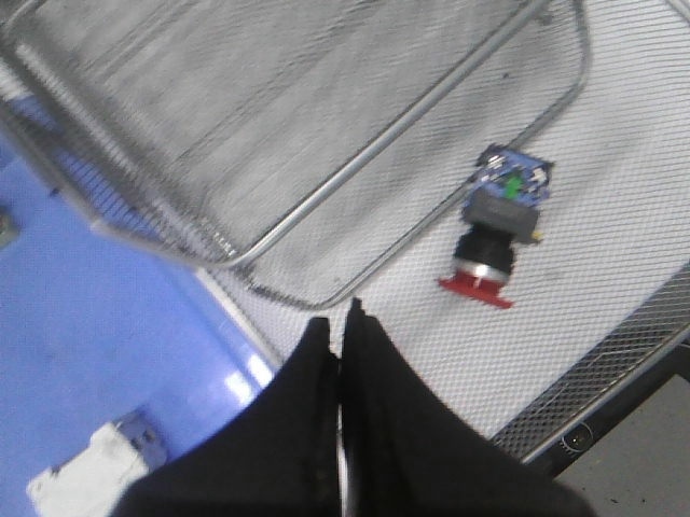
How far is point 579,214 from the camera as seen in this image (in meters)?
0.36

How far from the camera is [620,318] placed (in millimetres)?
346

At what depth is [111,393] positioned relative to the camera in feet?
1.24

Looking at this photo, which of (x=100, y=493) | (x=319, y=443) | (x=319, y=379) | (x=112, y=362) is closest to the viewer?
(x=319, y=443)

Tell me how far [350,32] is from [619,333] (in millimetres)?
272

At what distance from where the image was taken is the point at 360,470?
86 millimetres

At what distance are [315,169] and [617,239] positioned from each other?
208 millimetres

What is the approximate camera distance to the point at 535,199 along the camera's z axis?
0.25 meters

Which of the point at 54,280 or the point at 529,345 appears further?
the point at 54,280

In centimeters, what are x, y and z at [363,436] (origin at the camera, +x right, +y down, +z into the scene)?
(0.3, 3.2, 8.4)

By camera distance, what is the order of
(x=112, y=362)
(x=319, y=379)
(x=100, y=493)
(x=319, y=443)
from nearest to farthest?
(x=319, y=443) → (x=319, y=379) → (x=100, y=493) → (x=112, y=362)

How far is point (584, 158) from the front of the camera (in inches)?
14.18

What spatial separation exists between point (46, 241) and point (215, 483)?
39.4cm

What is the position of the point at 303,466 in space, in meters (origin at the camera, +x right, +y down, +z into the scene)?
(-0.005, 0.027, 0.063)

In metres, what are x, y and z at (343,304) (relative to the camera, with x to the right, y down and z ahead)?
(-0.002, 0.049, 0.367)

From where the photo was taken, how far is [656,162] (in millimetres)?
355

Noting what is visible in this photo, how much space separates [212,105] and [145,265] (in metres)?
0.12

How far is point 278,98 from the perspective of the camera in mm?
375

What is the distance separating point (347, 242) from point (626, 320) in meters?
0.19

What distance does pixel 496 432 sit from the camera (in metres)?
0.35

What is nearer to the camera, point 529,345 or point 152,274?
point 529,345

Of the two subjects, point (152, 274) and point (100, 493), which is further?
point (152, 274)

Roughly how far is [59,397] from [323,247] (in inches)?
8.56
